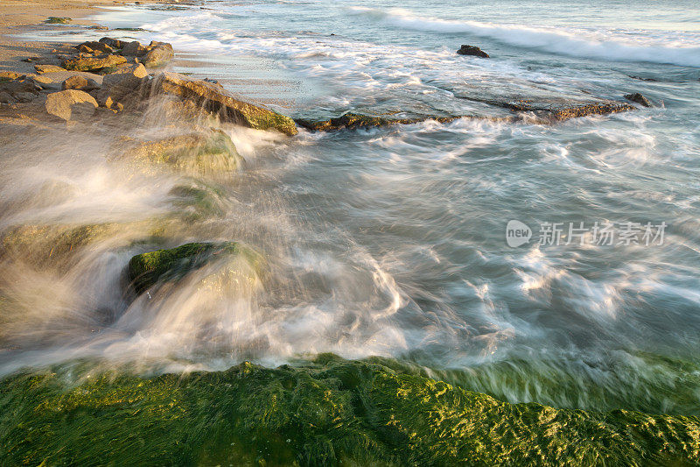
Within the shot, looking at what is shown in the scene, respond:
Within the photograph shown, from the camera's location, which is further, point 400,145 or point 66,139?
point 400,145

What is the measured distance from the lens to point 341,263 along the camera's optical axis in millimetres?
3994

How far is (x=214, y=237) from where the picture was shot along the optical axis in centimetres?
410

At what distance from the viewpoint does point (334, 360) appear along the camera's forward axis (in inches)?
104

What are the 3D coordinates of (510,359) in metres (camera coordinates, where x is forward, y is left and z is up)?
(2.89, -1.11, -0.87)

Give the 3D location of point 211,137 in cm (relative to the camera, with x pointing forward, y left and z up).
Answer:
(551, 182, 126)

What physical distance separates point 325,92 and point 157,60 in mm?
5187

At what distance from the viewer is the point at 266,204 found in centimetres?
493

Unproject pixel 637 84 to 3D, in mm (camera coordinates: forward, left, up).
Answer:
(11016, -7549, 3907)

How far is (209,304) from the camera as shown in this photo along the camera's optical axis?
299cm

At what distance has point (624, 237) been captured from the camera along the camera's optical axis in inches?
181

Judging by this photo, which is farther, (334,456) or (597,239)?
(597,239)

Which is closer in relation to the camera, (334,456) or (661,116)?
(334,456)

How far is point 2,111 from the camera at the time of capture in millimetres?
5508

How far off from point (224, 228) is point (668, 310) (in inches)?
161

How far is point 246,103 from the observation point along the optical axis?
6617mm

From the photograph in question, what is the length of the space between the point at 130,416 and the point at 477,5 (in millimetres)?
43012

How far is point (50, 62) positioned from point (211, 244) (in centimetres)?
945

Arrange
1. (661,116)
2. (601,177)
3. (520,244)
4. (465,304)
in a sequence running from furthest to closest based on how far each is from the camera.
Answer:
(661,116), (601,177), (520,244), (465,304)

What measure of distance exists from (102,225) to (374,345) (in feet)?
8.58

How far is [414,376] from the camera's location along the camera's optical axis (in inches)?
92.6

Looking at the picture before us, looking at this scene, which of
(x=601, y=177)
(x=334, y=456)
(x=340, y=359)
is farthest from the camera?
(x=601, y=177)

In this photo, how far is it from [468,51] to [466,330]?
1393 cm
